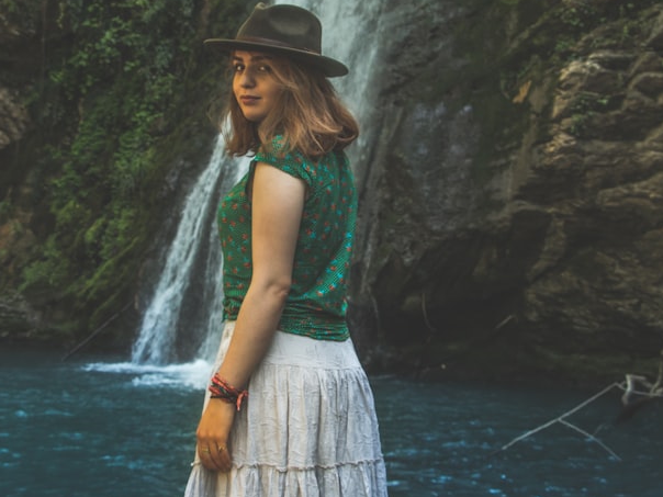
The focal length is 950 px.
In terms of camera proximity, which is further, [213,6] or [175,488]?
[213,6]

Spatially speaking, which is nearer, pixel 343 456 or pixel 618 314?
pixel 343 456

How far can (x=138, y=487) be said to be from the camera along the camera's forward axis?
6173mm

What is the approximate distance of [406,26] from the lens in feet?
38.4

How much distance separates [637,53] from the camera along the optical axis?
10.1m

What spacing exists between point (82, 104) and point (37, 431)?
8.94m

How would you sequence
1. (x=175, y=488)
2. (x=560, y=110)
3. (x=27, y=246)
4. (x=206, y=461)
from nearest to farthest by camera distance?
(x=206, y=461)
(x=175, y=488)
(x=560, y=110)
(x=27, y=246)

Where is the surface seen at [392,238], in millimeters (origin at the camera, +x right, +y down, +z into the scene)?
(685, -115, 10708)

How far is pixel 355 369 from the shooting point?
223 centimetres

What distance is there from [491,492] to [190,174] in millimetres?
8028

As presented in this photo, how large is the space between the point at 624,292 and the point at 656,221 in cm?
87

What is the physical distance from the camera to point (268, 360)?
2.10 metres

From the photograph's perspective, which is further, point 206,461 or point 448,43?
point 448,43

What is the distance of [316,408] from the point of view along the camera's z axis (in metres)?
2.10

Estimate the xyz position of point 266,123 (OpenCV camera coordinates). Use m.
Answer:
(-0.15, -0.29, 2.18)

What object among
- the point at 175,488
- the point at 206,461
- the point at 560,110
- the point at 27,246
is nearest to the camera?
the point at 206,461

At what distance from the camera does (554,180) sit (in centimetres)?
1022

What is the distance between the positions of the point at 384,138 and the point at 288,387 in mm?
9287

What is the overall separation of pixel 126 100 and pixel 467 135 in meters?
6.75

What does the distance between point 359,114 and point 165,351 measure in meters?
3.85

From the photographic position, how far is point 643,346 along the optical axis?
10416 mm

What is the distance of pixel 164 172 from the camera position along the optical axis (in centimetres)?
1369

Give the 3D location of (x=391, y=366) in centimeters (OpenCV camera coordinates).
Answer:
(69, 136, 1105)
